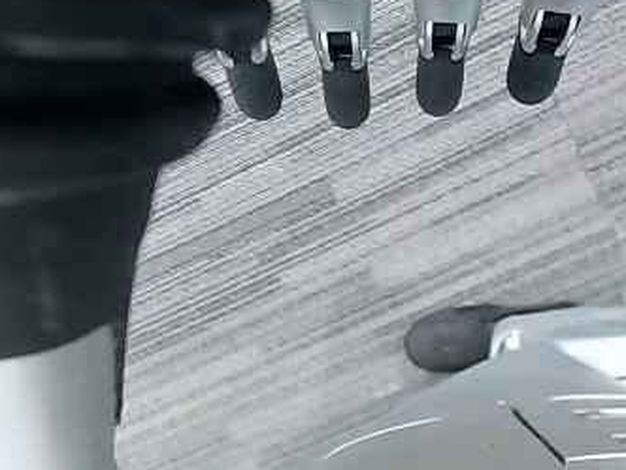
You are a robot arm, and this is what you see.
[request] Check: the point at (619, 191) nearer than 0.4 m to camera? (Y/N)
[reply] N.
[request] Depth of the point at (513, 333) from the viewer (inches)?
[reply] 20.5 in.
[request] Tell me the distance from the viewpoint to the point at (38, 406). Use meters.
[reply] 0.069 m.
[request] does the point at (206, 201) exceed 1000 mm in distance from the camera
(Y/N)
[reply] N.
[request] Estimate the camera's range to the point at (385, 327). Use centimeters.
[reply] 56.7 cm.
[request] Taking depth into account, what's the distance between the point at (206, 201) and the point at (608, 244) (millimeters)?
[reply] 382 mm.
